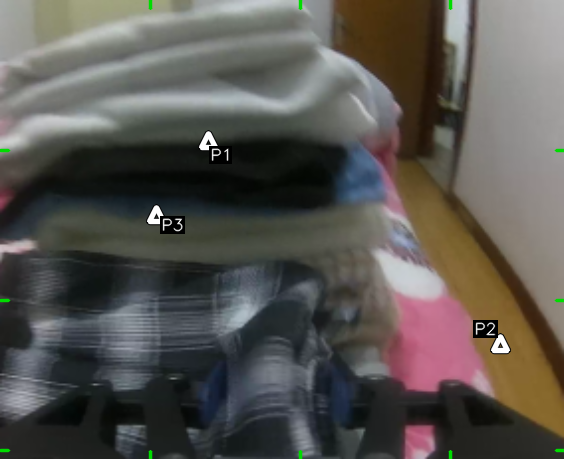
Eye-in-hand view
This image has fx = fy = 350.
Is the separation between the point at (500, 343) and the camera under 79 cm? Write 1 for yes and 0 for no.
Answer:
0
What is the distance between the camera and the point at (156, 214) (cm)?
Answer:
17.5 cm from the camera.
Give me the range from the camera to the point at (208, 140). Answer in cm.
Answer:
Maybe 16.6 cm.
